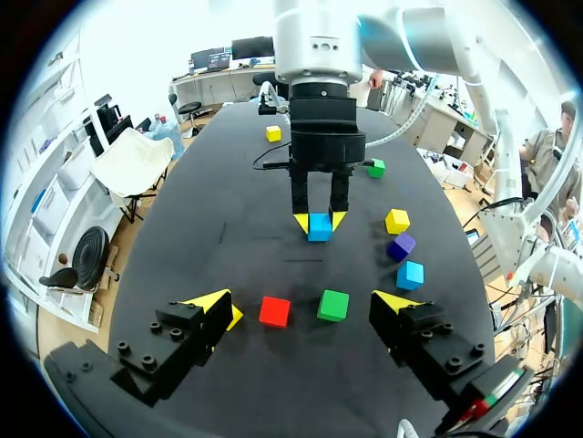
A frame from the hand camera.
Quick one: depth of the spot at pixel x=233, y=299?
About 226 millimetres from the camera.
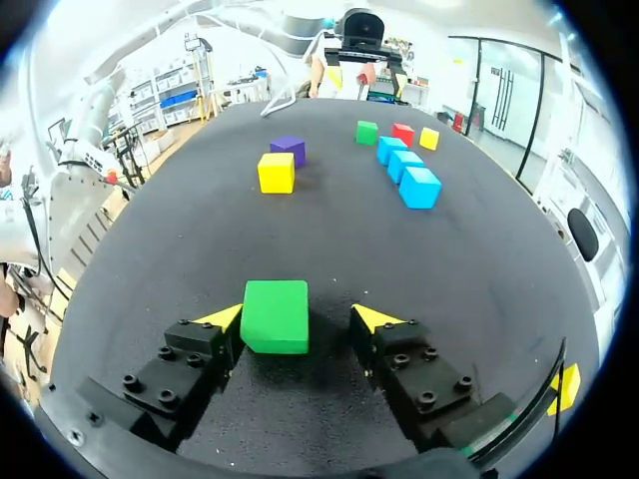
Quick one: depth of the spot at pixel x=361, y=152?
About 273 millimetres from the camera.
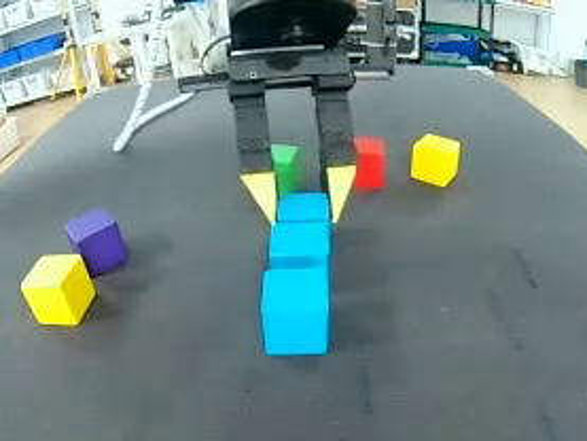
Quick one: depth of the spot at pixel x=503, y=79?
About 3641 millimetres from the camera.
